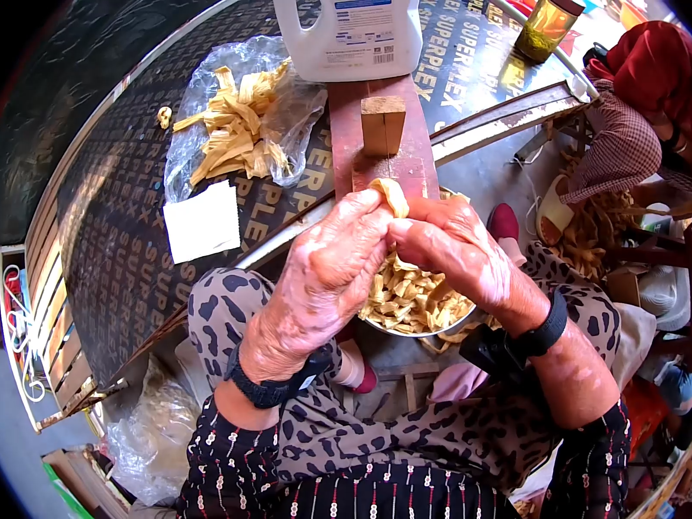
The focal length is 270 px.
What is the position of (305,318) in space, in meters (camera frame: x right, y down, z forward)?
(-0.026, 0.037, 0.168)

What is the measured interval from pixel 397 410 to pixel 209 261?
2.068 ft

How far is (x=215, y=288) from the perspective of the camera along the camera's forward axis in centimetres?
24.9

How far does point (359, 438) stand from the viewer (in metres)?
0.299

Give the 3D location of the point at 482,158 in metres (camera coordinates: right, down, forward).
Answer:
(0.393, -0.303, 0.667)

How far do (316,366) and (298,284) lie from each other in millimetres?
117

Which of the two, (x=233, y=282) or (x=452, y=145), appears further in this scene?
(x=452, y=145)

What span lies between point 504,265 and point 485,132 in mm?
250

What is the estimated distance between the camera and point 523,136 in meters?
0.645

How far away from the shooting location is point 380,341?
2.237ft

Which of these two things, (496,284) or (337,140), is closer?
(496,284)

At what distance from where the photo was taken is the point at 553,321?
0.151 metres

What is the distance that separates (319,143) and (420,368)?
56.9 centimetres

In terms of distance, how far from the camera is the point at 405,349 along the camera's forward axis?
670mm

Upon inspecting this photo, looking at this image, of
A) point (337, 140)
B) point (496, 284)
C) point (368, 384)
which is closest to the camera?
point (496, 284)

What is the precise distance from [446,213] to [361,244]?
0.059 m

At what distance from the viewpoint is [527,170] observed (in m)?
0.618

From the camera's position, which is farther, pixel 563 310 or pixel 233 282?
pixel 233 282

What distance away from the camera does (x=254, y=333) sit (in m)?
0.194

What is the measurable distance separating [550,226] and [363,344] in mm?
637

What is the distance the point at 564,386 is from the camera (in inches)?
5.98

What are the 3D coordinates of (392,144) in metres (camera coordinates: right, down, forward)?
(0.048, -0.125, 0.267)

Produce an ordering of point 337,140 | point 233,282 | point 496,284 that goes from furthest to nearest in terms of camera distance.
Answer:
point 337,140 > point 233,282 > point 496,284
